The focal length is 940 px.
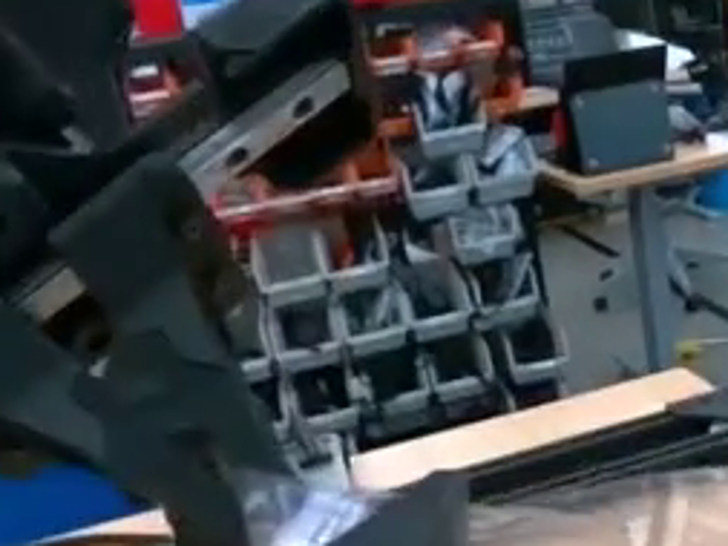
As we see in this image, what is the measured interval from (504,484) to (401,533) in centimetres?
56.4

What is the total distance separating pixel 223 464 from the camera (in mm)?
189

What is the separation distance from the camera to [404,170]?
7.099 ft

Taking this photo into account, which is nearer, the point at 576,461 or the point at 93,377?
the point at 93,377

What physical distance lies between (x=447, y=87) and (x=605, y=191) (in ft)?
1.40

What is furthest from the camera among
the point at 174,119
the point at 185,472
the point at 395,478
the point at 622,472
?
the point at 395,478

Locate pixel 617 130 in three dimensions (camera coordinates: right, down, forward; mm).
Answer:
(590, -334, 2128)

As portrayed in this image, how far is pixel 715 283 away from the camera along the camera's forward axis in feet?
11.45

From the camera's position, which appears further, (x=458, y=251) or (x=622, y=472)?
(x=458, y=251)

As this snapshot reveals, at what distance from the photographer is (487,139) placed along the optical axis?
7.094 ft

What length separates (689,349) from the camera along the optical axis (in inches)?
115.17

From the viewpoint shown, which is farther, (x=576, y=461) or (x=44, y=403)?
(x=576, y=461)

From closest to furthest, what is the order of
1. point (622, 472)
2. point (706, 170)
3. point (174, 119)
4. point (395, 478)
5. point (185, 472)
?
point (185, 472), point (174, 119), point (622, 472), point (395, 478), point (706, 170)

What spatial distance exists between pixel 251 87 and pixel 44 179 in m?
0.05

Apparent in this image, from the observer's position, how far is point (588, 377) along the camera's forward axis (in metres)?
2.81

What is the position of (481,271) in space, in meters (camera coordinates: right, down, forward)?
(0.290, -0.004, 2.252)

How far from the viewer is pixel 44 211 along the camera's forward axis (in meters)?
0.21

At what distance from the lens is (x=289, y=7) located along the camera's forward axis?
0.22 meters

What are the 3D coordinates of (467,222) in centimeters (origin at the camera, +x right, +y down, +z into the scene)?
(24.8, -11.7, 218.5)

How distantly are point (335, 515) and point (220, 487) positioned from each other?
0.101 ft

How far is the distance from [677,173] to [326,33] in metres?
2.01

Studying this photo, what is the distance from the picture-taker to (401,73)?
6.959 ft

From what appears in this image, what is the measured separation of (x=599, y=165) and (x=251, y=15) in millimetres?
2006
